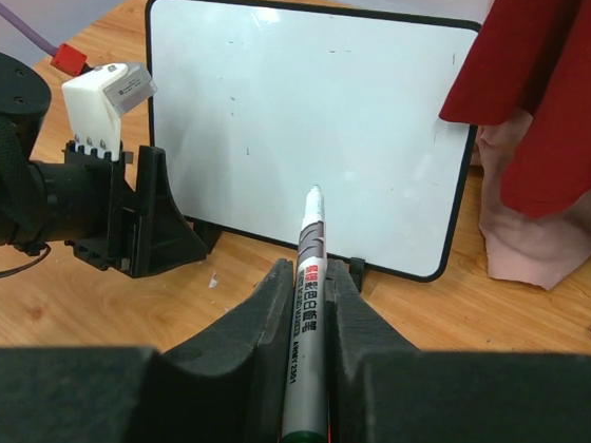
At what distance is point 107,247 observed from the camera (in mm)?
343

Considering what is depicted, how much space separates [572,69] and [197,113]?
0.993 feet

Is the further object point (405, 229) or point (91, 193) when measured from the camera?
point (405, 229)

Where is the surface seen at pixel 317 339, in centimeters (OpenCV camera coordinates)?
(0.4, 2.2, 8.4)

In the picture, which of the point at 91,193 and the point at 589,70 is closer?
the point at 589,70

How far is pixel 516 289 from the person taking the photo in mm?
397

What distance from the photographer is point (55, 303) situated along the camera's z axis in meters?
0.46

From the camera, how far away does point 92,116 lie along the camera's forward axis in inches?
13.24

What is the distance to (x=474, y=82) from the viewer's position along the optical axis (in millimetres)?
291

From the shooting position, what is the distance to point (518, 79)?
0.29m

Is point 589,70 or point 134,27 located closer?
point 589,70

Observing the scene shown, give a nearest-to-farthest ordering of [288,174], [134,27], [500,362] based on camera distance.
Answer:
[500,362] < [288,174] < [134,27]

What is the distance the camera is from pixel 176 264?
39.8cm

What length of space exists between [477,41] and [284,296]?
0.24 metres

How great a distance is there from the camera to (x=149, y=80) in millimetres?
352

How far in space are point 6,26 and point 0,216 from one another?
55.5 centimetres

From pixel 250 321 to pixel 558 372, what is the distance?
68 millimetres

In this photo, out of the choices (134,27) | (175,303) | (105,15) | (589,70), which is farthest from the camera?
(105,15)

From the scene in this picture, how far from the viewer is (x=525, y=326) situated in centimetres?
37.8

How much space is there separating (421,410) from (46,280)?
1.702 feet

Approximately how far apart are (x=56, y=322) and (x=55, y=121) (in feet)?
0.98

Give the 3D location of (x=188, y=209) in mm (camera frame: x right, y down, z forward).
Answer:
(-105, -12, 462)

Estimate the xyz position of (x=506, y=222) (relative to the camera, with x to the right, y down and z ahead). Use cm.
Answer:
(20.0, 0.0, 41.4)
